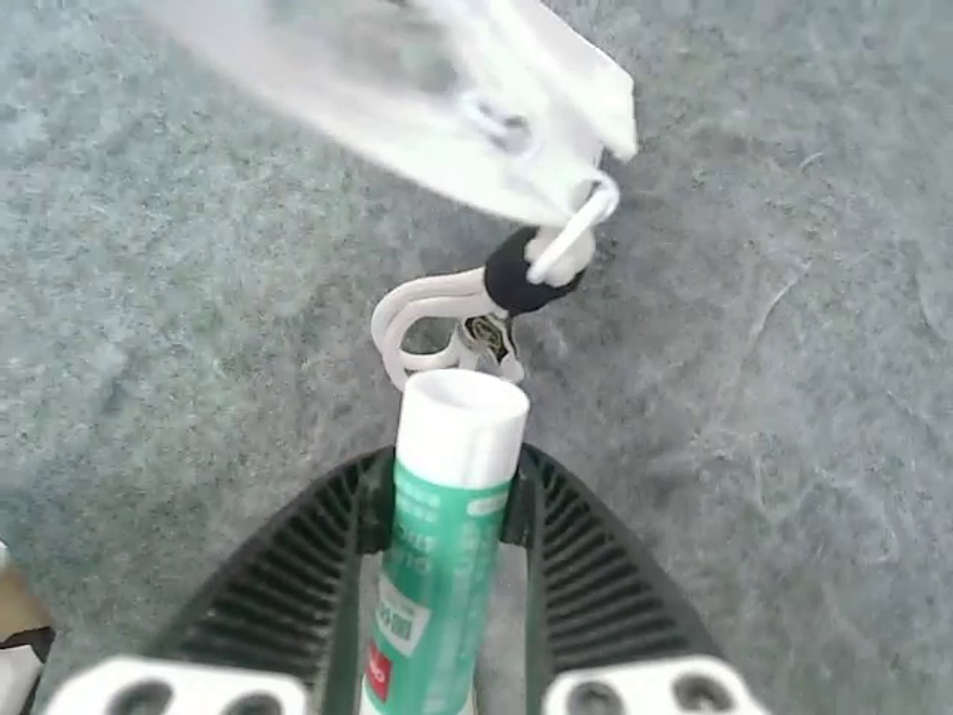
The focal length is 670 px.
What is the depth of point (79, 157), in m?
0.261
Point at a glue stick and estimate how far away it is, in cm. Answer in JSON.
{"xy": [462, 416], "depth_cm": 11.1}
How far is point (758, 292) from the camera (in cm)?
26.3
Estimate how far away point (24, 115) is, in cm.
26.3
